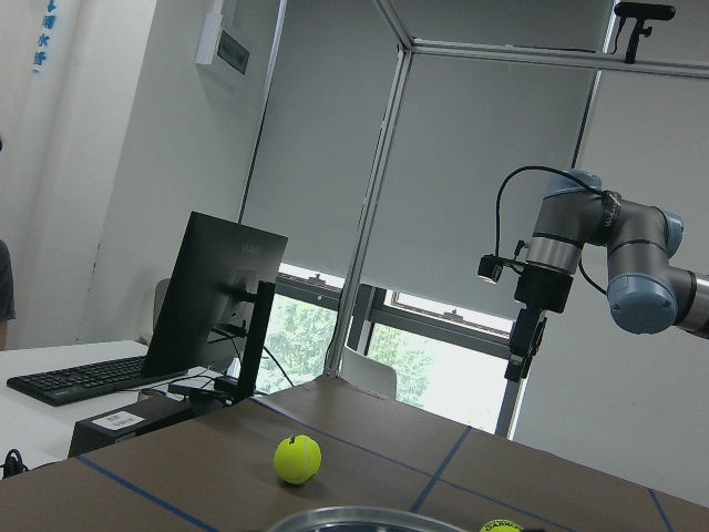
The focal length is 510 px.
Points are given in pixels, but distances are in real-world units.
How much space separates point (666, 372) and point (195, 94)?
2397mm

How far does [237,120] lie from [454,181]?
120.0 cm

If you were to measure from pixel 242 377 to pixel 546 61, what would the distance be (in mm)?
1037

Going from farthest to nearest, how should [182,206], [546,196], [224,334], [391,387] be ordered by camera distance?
[182,206] > [391,387] > [224,334] > [546,196]

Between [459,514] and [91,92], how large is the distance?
2.14m

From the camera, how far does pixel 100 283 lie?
7.007 feet

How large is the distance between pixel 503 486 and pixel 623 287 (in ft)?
1.48

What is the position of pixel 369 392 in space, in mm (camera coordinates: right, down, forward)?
(38, 318, 1312)

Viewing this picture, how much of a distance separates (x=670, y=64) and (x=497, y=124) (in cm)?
142.4

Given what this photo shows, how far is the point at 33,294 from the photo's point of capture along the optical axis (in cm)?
216.1

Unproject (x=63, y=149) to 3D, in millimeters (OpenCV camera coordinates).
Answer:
(-1209, -495, 2134)

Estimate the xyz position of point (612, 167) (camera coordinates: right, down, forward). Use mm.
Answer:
(1125, -438, 2246)

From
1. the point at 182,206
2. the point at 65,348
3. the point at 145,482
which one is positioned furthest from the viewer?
the point at 182,206

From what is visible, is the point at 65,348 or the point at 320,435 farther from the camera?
the point at 65,348

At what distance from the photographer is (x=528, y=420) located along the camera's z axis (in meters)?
2.27

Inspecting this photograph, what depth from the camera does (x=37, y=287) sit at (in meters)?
2.16

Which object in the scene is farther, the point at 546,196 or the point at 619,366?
the point at 619,366

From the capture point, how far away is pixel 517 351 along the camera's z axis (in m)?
0.74

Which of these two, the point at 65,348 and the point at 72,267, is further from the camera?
the point at 72,267

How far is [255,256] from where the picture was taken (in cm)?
122.5

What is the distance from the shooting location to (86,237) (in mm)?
2101

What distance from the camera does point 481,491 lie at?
87.0 cm

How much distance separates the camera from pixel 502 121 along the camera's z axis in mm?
2544
